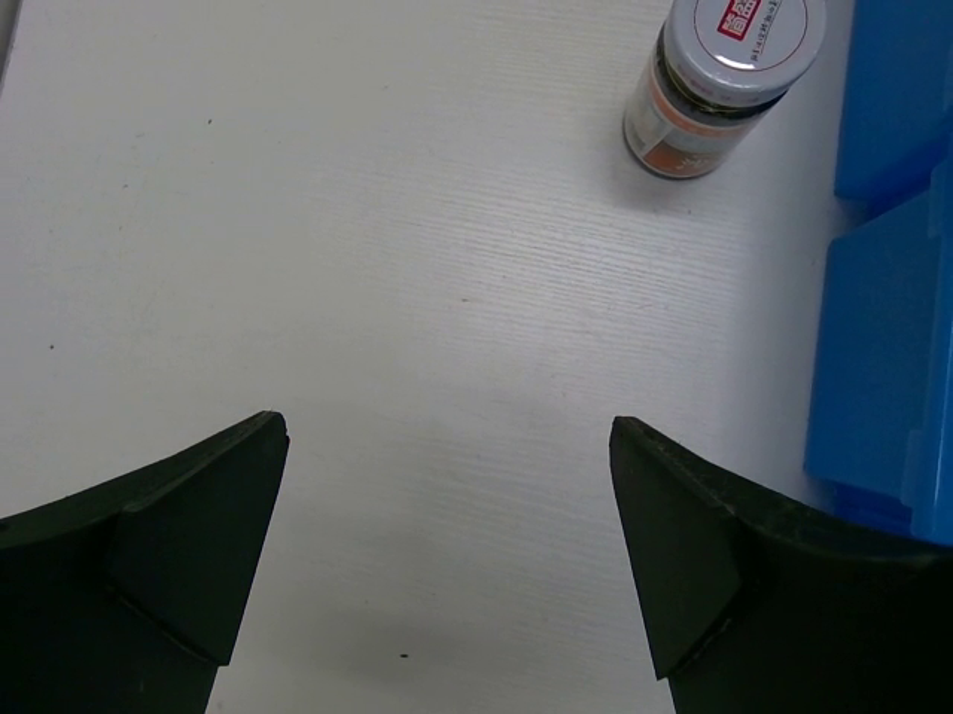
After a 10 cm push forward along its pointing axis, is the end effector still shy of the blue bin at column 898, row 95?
Yes.
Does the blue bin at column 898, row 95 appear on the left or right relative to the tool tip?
right
